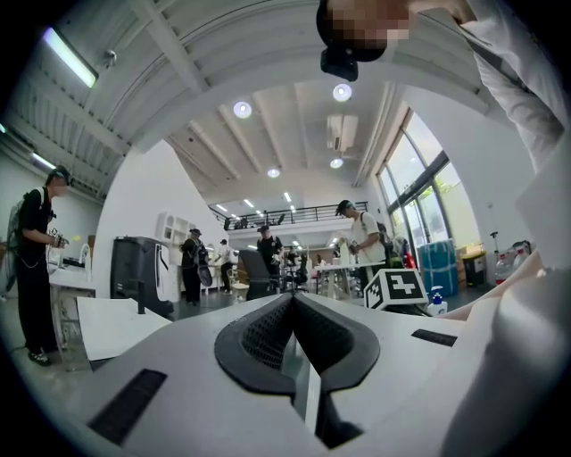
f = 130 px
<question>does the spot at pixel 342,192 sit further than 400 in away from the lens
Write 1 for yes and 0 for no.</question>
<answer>0</answer>
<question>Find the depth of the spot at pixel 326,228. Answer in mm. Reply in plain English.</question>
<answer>The spot at pixel 326,228 has a depth from the camera of 5519 mm.</answer>
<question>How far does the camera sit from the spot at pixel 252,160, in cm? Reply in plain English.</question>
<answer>The z-distance from the camera to the spot at pixel 252,160 is 546 cm.</answer>
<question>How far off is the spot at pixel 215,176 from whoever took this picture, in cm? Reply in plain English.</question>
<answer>The spot at pixel 215,176 appears at a camera distance of 622 cm.</answer>
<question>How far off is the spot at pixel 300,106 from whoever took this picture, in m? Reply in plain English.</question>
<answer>Looking through the camera, the spot at pixel 300,106 is about 3.37 m away.</answer>
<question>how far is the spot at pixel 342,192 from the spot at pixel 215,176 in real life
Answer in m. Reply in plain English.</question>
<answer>As the crow flies, the spot at pixel 215,176 to the spot at pixel 342,192 is 6.32 m.</answer>
